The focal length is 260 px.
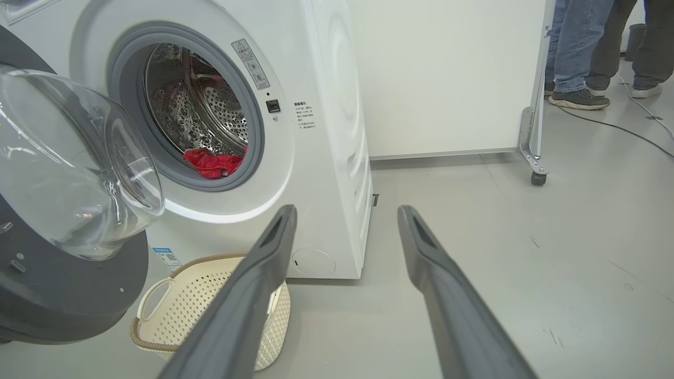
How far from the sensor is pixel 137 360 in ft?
1.903

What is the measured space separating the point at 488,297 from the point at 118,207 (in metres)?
0.690

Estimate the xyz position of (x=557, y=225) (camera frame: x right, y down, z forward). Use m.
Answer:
(0.605, 0.049, 0.687)

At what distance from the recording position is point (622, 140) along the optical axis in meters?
0.984

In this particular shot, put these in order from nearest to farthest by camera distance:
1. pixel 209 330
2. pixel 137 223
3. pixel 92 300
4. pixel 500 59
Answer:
pixel 209 330
pixel 92 300
pixel 137 223
pixel 500 59

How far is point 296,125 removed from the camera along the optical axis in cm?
44.4

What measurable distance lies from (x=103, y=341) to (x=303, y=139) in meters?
0.738

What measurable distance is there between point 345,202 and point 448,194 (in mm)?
545

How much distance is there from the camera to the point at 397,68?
88.1 cm

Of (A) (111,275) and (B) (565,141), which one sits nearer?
(A) (111,275)

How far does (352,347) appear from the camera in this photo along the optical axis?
52.0 centimetres

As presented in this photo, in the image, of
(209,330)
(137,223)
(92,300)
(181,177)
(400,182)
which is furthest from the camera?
(400,182)

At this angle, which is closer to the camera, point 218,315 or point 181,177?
point 218,315

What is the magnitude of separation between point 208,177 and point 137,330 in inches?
13.24

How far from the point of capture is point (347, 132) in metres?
0.571

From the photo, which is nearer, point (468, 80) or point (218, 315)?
point (218, 315)

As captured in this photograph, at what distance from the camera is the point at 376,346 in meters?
0.512

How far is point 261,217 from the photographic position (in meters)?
0.575

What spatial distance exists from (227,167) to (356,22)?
2.107 ft

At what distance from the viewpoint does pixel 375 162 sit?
1240 millimetres

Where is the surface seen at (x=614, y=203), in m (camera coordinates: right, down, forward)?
(0.800, -0.010, 0.704)

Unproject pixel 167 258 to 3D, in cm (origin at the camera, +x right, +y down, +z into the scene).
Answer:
(-47.8, 14.3, 72.5)

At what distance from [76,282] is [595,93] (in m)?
2.210
